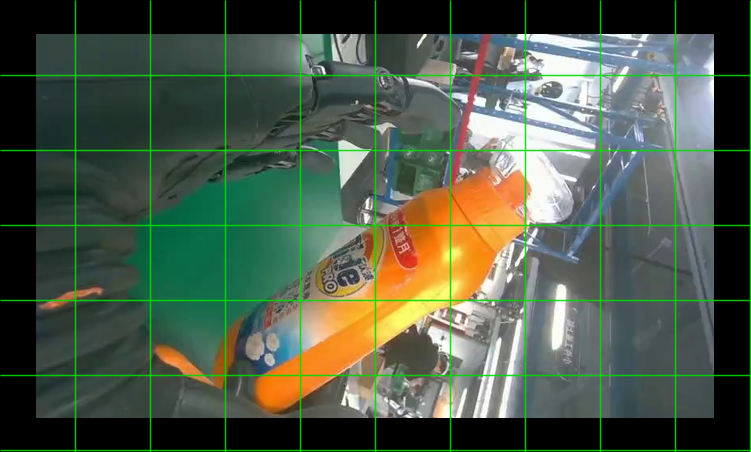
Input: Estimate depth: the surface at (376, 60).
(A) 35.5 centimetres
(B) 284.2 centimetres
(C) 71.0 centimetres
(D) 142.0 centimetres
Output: C
